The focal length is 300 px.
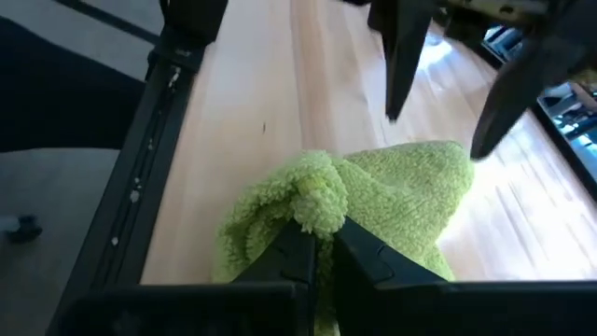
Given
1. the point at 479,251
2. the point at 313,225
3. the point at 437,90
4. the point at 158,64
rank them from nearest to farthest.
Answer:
the point at 313,225 → the point at 158,64 → the point at 479,251 → the point at 437,90

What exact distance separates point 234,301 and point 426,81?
0.404 metres

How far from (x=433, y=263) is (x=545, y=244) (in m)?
0.279

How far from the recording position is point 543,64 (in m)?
0.129

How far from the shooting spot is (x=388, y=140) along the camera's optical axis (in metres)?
0.248

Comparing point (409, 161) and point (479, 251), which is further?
point (479, 251)

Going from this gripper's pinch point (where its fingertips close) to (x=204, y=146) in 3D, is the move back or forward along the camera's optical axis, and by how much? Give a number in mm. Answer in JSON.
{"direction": "forward", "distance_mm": 39}

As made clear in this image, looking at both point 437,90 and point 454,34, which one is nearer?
point 454,34

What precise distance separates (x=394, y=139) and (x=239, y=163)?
0.151m

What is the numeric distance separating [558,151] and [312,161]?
0.739 meters

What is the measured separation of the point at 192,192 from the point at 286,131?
7.5 centimetres

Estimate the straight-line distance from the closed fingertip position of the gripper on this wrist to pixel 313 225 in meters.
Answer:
0.024

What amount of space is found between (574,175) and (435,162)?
0.643 metres

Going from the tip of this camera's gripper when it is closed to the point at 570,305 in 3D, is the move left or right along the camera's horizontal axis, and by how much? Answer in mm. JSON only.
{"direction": "right", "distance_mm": 22}

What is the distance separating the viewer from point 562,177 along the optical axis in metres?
0.519

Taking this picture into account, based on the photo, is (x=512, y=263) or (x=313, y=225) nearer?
(x=313, y=225)

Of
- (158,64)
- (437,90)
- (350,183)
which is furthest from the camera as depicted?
(437,90)

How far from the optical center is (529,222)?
0.328 m

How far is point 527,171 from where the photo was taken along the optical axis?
0.425m

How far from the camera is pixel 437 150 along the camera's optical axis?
0.154 m

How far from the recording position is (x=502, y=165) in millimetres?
379

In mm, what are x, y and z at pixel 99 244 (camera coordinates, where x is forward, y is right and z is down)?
(102, -67, 25)

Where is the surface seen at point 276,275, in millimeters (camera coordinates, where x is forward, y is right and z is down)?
(61, -4, 21)

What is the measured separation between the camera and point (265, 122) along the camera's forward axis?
0.180 m

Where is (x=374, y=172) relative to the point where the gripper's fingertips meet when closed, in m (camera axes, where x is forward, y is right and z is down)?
(0.027, 0.024, -0.017)

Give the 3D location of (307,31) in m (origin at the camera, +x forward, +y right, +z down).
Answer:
(0.273, 0.008, -0.124)

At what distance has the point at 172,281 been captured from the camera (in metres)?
0.110
